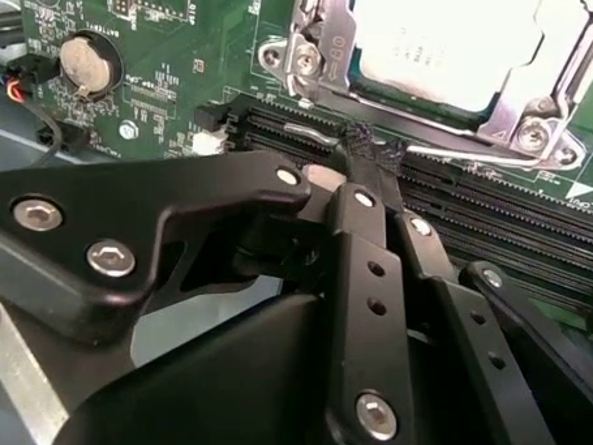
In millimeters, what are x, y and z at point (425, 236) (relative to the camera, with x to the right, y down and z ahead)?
(31, 3, 122)

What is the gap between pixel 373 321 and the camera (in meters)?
0.079

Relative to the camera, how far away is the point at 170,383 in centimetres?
6.5

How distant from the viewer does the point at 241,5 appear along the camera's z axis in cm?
15.5

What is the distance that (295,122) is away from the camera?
0.168 metres

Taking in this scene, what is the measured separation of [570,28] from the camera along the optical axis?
0.123 meters

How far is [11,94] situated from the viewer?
0.585 feet

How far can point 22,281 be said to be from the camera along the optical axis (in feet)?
0.227

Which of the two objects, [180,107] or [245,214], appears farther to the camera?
[180,107]

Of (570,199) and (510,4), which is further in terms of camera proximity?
(570,199)

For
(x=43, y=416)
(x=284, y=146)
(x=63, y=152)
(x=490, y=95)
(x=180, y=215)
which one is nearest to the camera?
(x=43, y=416)

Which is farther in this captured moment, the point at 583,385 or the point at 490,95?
the point at 490,95

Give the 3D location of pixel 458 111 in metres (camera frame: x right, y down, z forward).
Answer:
(0.047, -0.032, 0.147)

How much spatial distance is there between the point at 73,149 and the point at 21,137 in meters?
0.027

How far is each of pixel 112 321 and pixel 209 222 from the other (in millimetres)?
31

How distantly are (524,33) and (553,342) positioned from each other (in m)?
0.077

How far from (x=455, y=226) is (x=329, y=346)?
112mm

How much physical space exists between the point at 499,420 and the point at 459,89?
0.315 feet

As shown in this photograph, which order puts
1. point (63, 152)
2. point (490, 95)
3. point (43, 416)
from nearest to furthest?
point (43, 416) → point (490, 95) → point (63, 152)

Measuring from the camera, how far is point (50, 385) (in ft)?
0.214

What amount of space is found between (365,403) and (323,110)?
0.116 metres

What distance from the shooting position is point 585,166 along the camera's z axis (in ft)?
0.484

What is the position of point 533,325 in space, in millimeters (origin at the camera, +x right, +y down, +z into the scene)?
(48, 21, 104)
